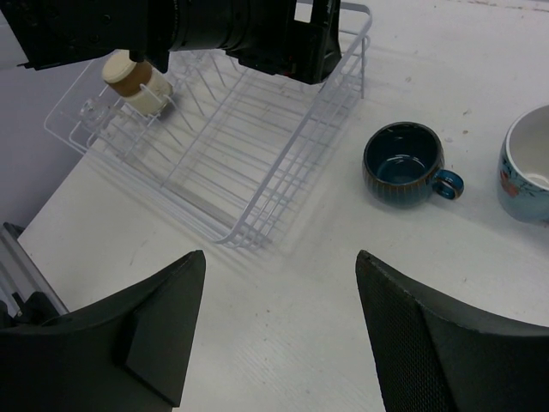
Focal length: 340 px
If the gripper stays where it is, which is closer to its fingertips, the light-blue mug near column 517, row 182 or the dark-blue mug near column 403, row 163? The light-blue mug
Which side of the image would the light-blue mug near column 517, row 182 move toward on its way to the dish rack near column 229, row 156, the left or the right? Left
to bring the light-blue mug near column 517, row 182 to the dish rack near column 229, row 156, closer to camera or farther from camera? Farther
